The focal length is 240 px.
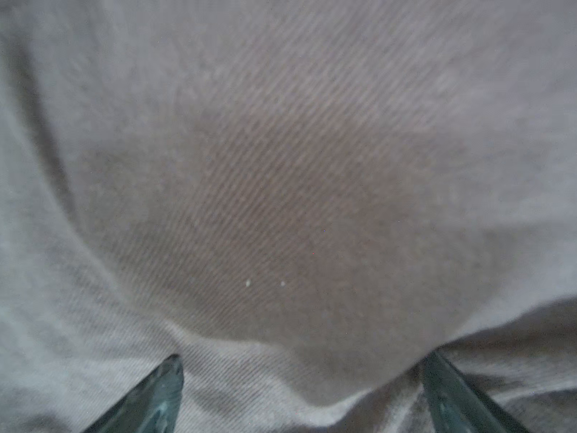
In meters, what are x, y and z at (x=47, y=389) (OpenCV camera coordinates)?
(-0.123, 0.083, 0.131)

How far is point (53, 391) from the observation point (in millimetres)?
131

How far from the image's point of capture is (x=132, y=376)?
0.408 ft

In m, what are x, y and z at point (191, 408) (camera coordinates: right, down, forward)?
(-0.046, 0.087, 0.118)

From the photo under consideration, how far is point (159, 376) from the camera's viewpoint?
0.264 feet

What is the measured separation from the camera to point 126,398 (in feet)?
0.24

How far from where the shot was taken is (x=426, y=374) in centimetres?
8.5

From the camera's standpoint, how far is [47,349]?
121mm

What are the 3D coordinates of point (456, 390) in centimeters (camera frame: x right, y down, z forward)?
(5.1, 4.9, 6.8)

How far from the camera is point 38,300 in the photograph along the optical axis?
0.377 feet

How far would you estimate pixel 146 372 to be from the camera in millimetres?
123

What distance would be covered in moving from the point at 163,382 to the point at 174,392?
1.1 centimetres

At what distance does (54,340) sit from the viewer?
0.12m
